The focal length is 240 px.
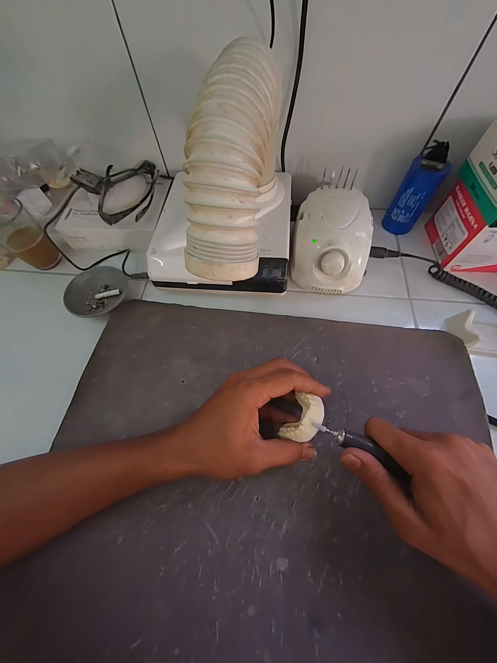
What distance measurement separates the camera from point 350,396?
298mm

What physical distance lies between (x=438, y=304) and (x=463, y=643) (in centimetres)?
34.9

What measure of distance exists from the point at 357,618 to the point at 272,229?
1.361ft

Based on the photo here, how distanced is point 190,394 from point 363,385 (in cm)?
21.8

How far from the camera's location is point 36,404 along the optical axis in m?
0.764

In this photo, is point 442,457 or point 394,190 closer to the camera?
point 442,457

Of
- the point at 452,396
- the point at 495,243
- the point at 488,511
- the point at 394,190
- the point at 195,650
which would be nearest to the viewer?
the point at 488,511

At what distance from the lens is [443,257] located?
375 millimetres

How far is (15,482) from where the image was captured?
0.709 feet

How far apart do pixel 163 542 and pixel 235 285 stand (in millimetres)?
297

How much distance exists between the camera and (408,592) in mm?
217

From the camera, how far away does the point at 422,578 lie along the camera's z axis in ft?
0.720

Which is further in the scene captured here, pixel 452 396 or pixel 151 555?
pixel 452 396

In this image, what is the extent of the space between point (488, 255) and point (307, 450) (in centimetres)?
36.9

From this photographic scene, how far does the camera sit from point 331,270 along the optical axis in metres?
0.316

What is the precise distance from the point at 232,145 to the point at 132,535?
1.161 ft

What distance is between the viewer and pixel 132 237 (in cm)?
40.0

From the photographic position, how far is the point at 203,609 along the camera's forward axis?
22.0 cm

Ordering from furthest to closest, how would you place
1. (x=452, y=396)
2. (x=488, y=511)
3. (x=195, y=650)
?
(x=452, y=396) > (x=195, y=650) > (x=488, y=511)

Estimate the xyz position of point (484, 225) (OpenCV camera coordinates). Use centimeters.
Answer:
(29.5, -13.3, 30.6)

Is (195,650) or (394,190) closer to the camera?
(195,650)

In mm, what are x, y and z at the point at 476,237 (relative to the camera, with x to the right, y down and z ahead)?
(297, -123, 318)

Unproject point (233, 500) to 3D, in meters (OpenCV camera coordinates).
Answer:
(-0.016, 0.178, 0.256)
